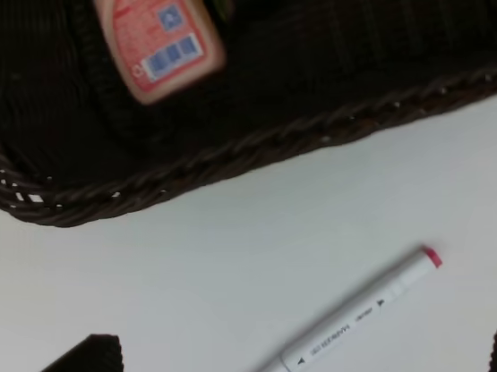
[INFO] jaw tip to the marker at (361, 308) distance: 20.4 cm.
